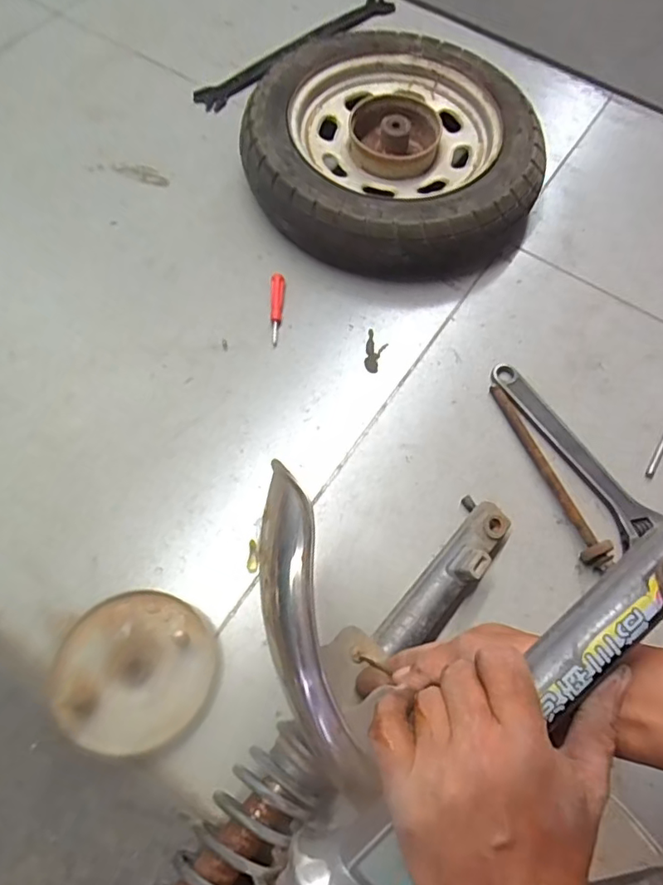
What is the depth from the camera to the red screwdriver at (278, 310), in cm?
65.3
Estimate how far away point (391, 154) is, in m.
0.680
